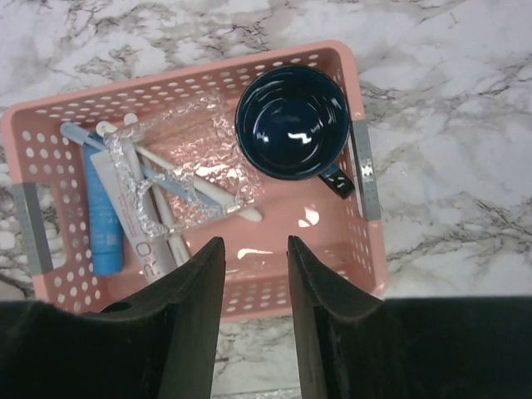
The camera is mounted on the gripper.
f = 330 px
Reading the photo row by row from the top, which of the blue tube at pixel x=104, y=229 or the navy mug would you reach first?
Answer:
the navy mug
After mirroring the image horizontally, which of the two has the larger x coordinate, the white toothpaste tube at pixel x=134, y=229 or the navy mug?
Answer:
the white toothpaste tube
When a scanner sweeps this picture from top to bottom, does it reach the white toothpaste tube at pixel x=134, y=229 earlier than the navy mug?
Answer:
no
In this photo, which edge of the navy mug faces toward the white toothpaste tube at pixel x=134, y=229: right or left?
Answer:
left
